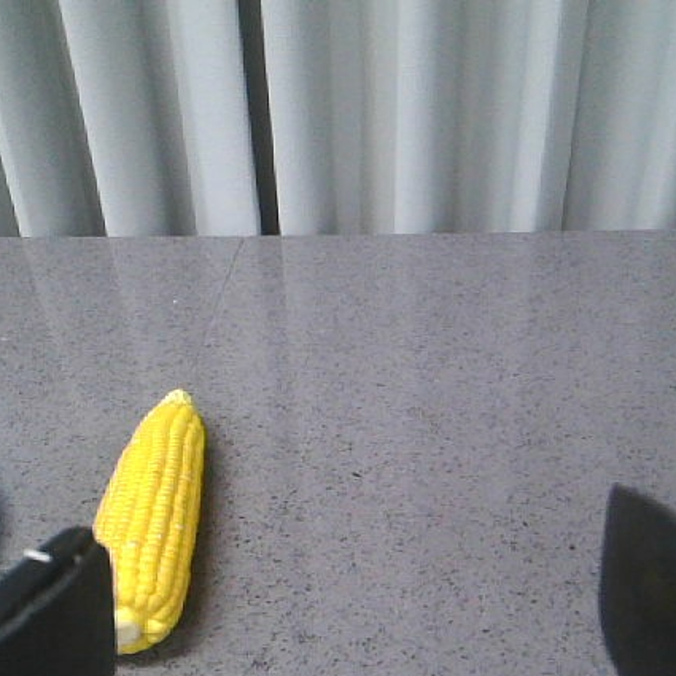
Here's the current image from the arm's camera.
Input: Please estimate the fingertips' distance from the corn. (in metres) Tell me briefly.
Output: 0.275 m, roughly.
